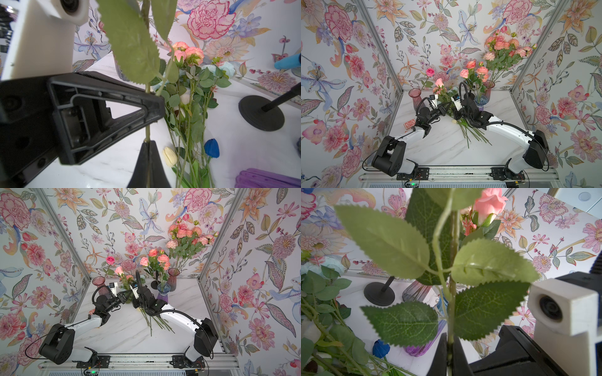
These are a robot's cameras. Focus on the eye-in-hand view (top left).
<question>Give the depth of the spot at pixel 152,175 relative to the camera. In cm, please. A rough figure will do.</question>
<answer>6 centimetres</answer>
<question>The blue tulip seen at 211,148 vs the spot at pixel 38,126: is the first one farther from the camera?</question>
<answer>yes</answer>
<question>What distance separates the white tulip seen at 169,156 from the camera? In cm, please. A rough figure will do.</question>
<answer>27 centimetres</answer>
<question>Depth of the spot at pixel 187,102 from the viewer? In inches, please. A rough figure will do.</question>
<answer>13 inches</answer>
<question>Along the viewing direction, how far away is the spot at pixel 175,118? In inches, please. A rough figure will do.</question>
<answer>13 inches</answer>
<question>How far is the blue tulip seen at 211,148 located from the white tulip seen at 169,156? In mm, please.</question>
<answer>113 millimetres</answer>
